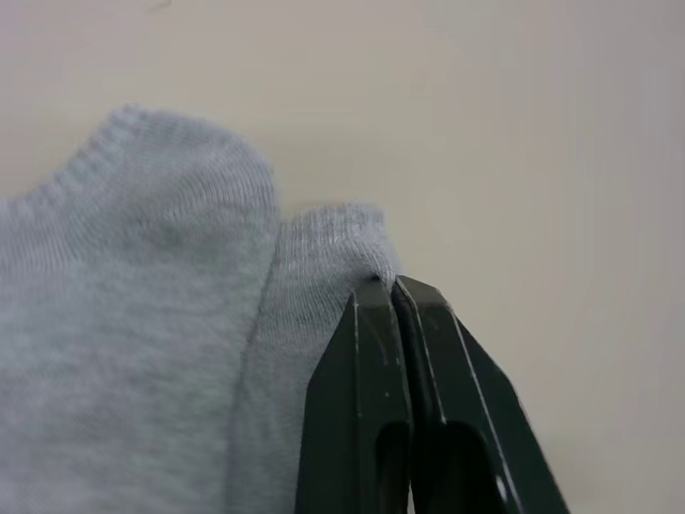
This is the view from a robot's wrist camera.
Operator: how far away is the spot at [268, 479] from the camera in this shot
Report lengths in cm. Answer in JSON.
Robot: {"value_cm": 7.8}
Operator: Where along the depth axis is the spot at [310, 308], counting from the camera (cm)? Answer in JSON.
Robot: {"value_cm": 9.4}
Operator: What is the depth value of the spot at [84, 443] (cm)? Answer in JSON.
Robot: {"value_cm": 7.6}
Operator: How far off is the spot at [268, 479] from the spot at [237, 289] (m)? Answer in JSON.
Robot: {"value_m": 0.039}
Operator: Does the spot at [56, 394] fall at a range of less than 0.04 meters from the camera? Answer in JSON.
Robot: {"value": false}
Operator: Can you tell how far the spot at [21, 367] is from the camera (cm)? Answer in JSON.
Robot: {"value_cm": 7.9}
